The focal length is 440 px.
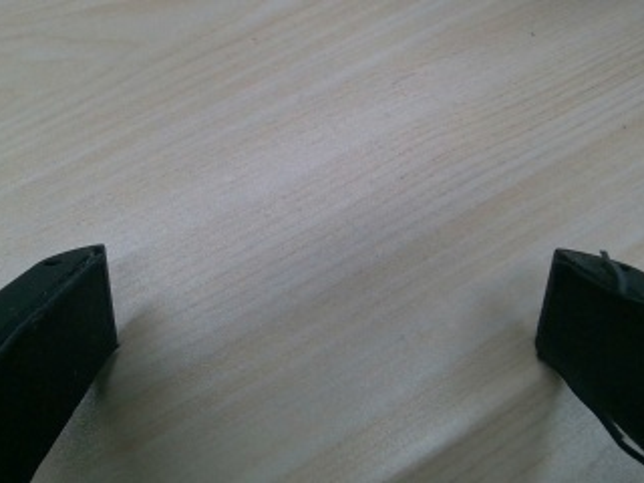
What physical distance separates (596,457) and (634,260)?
0.161ft

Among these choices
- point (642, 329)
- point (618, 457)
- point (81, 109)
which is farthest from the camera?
point (81, 109)

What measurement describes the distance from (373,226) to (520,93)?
0.214 ft

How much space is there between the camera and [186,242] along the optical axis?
0.108 meters

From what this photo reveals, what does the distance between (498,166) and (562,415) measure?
6.4 centimetres

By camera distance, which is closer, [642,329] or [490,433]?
[642,329]

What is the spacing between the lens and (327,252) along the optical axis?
10.9cm

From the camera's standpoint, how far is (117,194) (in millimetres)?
112

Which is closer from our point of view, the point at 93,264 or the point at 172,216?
the point at 93,264

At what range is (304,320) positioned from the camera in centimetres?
10.1

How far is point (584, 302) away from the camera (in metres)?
0.078

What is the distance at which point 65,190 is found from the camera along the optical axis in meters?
0.112

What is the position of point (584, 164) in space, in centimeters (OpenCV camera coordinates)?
(7.2, -2.1, 12.5)

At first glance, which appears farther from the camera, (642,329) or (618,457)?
(618,457)

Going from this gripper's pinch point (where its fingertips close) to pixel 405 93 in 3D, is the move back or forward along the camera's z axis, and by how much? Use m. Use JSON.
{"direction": "forward", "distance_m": 0.019}

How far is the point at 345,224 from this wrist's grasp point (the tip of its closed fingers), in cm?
1.3

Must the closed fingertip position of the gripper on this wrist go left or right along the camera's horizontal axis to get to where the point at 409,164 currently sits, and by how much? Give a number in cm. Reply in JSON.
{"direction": "right", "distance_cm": 2.4}

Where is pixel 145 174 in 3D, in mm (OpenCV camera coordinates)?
(-48, -18, 115)

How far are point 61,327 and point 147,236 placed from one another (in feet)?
0.144

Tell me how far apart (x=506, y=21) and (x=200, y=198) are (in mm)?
117

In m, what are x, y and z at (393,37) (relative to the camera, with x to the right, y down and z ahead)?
(0.023, -0.066, 0.143)

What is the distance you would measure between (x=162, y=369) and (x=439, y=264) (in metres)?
0.070

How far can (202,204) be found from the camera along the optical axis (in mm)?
112

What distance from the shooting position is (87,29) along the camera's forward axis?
0.138m

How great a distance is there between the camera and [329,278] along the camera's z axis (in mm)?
106

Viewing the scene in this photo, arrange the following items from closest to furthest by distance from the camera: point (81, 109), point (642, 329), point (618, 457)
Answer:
1. point (642, 329)
2. point (618, 457)
3. point (81, 109)

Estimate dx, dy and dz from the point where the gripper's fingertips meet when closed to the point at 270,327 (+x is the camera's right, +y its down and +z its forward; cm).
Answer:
(-1.2, 1.2, -1.4)
